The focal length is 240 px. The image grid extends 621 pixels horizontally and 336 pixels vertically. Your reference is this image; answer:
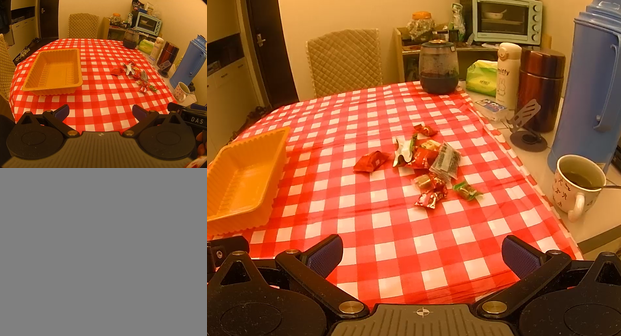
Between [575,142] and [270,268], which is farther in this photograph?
[575,142]

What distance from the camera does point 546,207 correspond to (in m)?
0.34

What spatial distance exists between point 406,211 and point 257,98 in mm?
3454

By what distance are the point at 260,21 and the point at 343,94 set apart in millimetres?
2941

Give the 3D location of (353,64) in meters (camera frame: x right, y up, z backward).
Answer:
(-0.358, 0.602, -1.300)

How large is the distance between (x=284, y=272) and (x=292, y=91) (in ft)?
11.72

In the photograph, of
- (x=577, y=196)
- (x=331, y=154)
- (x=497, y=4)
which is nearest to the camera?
(x=577, y=196)

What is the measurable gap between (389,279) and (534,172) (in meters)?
0.32

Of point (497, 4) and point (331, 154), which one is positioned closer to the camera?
point (331, 154)

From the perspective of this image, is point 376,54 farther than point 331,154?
Yes

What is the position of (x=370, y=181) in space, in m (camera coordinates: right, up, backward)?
(-0.078, -0.024, -0.437)

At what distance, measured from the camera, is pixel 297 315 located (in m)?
0.05

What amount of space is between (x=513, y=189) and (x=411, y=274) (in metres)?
0.22

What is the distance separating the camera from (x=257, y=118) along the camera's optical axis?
2632 mm

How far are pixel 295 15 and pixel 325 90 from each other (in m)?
0.61

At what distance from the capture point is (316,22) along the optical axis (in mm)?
1293

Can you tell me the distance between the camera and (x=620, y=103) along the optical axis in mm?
247

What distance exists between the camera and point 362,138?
55.9 cm

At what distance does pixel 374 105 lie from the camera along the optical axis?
27.84 inches

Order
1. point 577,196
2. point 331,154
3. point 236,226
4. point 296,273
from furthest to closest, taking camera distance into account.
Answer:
point 331,154, point 236,226, point 577,196, point 296,273

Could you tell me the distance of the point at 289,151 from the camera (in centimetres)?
55.0

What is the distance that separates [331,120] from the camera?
65.6 cm

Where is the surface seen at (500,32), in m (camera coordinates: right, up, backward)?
(0.490, 0.798, -1.202)
